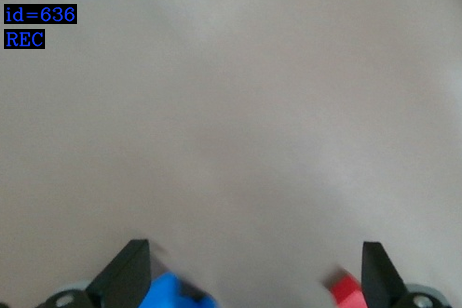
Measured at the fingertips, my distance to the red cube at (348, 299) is 28.7 cm.
